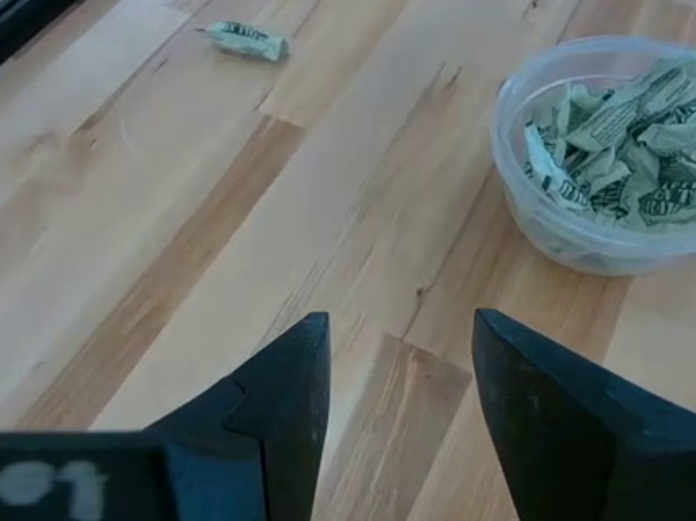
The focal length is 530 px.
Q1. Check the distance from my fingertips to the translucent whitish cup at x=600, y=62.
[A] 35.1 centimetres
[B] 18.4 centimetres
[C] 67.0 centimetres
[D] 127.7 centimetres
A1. [B] 18.4 centimetres

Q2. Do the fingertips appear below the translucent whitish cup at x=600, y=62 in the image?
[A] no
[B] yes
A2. [B] yes

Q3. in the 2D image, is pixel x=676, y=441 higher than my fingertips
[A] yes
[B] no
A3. [B] no

